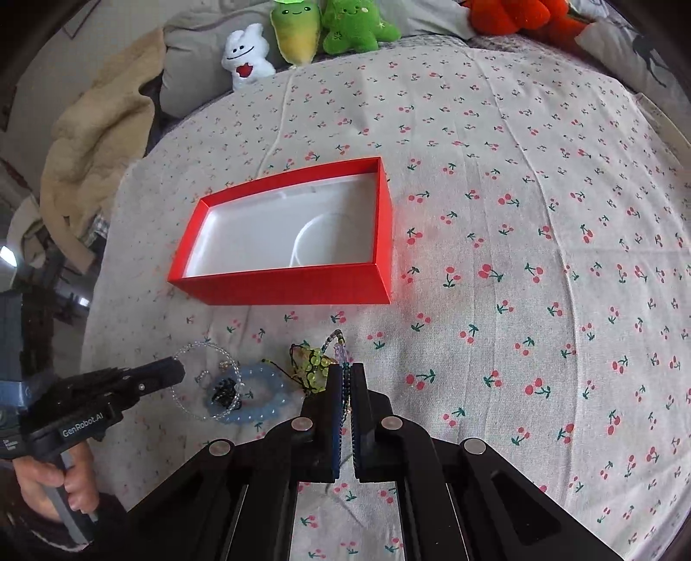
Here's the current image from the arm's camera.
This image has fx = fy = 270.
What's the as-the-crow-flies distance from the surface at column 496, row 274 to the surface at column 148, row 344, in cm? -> 34.4 cm
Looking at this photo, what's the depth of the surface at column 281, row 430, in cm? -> 7.3 cm
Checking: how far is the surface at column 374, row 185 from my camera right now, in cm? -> 17.6 cm
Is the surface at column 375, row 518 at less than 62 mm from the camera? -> No
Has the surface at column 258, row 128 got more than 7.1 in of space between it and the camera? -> Yes
